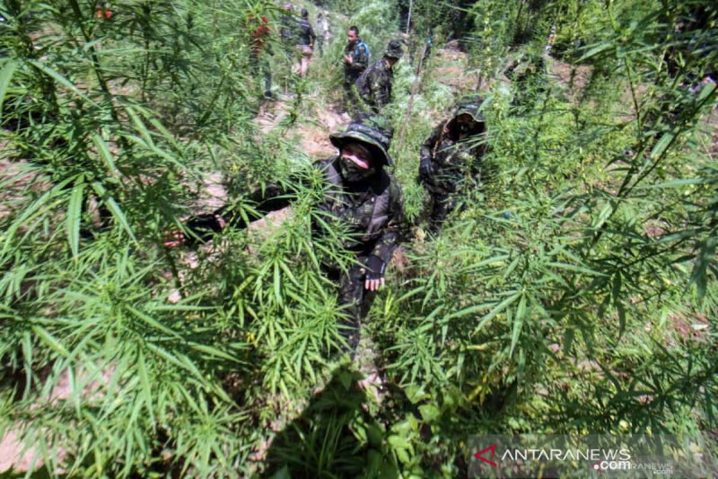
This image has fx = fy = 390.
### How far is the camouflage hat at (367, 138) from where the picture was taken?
About 184 centimeters from the camera.

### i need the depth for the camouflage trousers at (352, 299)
I'd say 206 centimeters.

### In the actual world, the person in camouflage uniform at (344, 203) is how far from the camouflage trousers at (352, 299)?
Estimated: 51 centimeters.

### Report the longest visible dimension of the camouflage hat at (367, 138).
Around 29 centimeters long.

